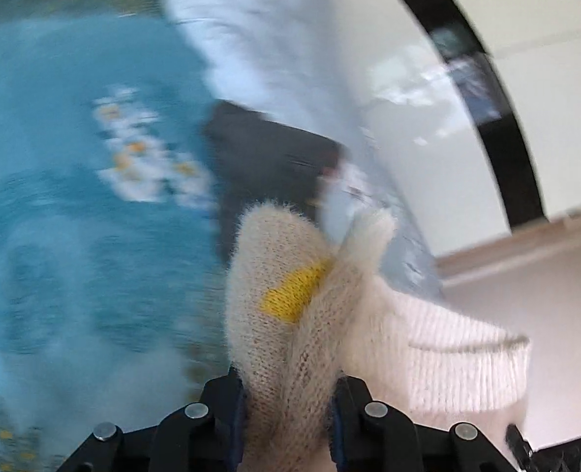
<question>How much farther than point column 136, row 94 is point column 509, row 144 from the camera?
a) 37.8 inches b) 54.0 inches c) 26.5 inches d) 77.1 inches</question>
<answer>d</answer>
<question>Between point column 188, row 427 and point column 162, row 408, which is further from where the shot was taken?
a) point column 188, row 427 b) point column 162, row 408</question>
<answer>b</answer>
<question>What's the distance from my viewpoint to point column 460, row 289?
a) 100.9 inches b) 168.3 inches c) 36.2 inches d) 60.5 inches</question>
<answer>a</answer>
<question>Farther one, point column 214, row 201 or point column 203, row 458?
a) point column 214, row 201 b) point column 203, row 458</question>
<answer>a</answer>
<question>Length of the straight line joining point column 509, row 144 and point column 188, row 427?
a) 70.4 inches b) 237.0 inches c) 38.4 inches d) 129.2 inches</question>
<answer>d</answer>
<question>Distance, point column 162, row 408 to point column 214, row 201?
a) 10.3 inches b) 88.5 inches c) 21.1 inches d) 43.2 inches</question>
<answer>a</answer>
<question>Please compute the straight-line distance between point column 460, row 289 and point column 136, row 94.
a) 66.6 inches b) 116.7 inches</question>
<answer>b</answer>
